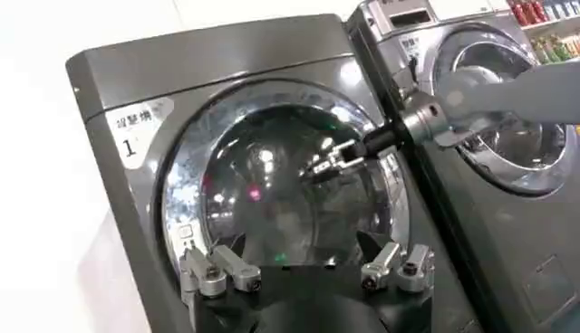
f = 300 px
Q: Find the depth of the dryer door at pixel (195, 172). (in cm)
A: 59.6cm
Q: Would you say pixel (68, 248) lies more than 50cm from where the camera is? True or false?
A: true
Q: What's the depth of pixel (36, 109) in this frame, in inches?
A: 50.1in
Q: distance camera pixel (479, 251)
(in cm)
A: 76.6cm
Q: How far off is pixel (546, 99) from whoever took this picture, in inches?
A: 15.4in
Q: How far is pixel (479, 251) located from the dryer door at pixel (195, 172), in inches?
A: 28.7in
